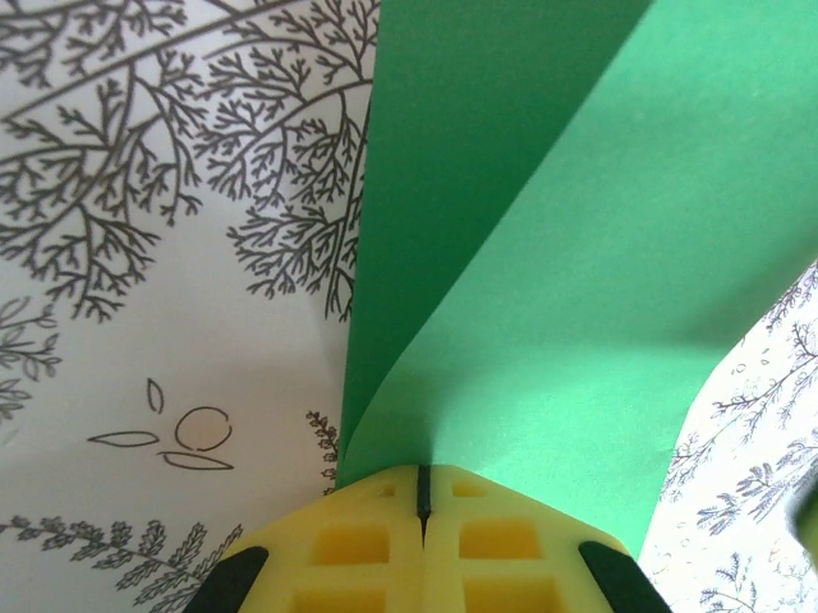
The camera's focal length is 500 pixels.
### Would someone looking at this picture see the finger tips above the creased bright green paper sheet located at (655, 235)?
No.

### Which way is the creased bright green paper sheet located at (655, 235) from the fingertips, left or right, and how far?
For the creased bright green paper sheet located at (655, 235): 4.4 cm to the right.

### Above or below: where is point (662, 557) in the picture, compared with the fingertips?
Point (662, 557) appears below the fingertips in the picture.

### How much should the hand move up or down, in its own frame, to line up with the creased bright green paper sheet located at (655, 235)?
For the arm to point straight at the creased bright green paper sheet located at (655, 235), its up/down shift in gripper coordinates is 4.3 cm up.

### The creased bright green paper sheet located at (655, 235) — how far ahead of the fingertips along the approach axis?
2.1 cm in the pointing direction.

